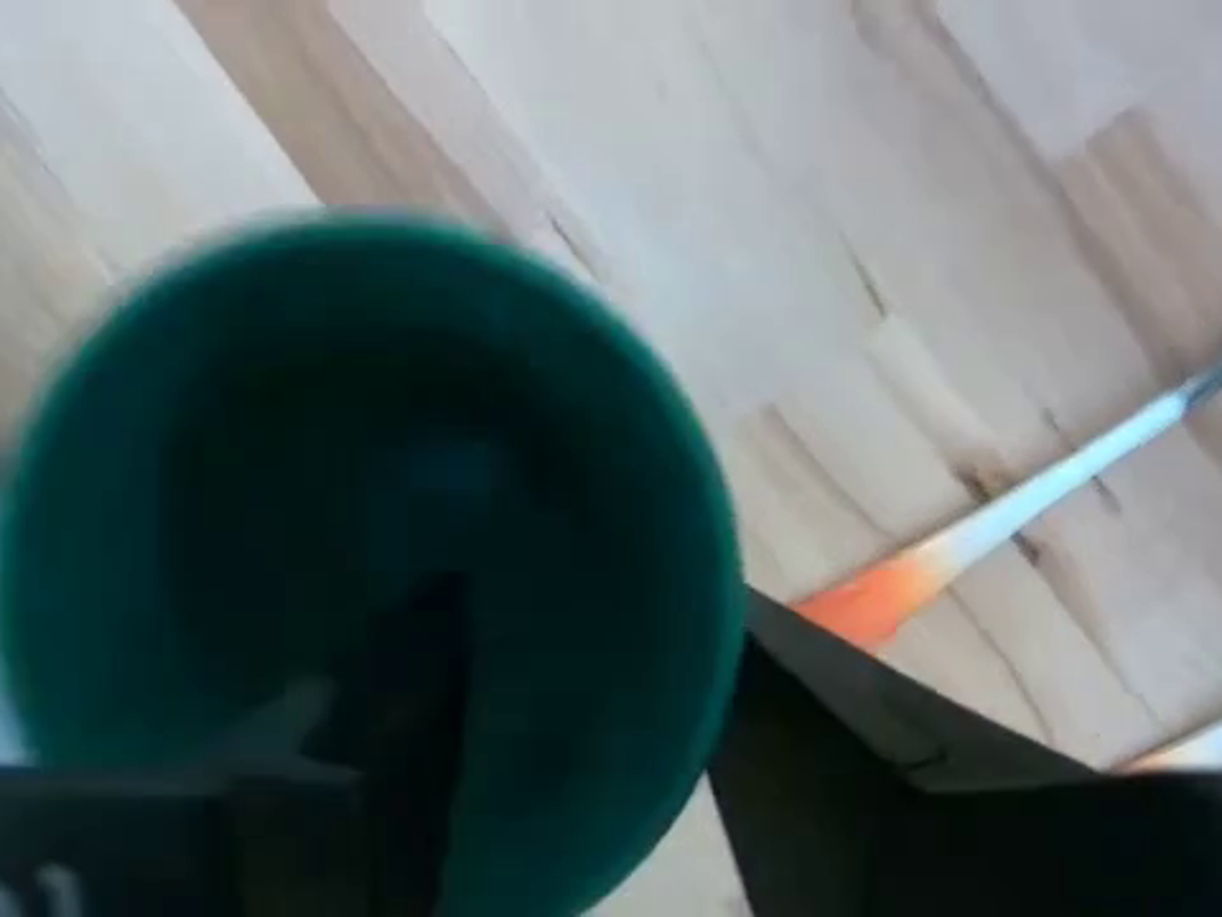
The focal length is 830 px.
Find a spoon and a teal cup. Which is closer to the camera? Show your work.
Spoon: at (859, 610), depth ≈ 18.3 cm
Teal cup: at (362, 416), depth ≈ 13.7 cm
Compare the depths: 13.7 < 18.3
Answer: teal cup
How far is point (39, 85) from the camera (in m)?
0.192
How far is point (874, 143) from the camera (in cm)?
18.1
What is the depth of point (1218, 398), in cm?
17.7
